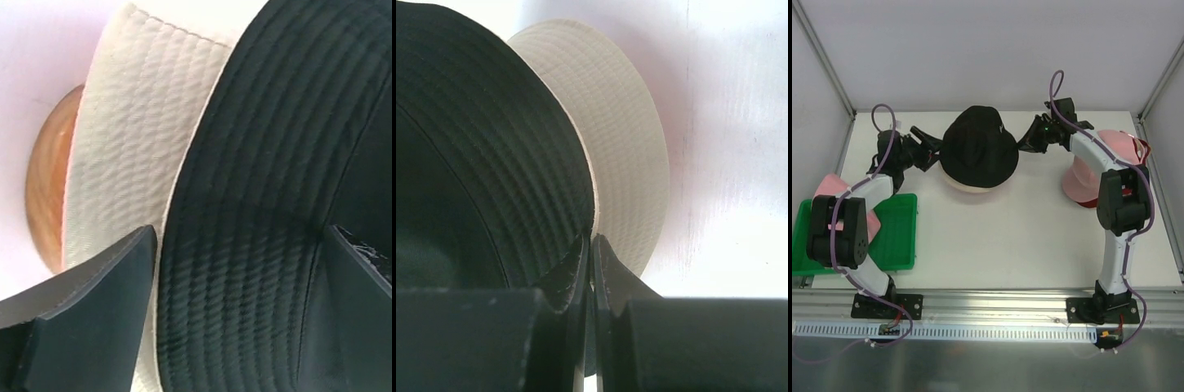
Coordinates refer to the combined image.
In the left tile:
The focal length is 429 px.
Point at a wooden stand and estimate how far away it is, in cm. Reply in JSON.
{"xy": [51, 174], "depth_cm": 24.2}
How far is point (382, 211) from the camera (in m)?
0.145
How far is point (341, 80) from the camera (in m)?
0.144
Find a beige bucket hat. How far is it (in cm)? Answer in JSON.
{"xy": [128, 138], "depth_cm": 15.3}
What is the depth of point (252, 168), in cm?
14.1
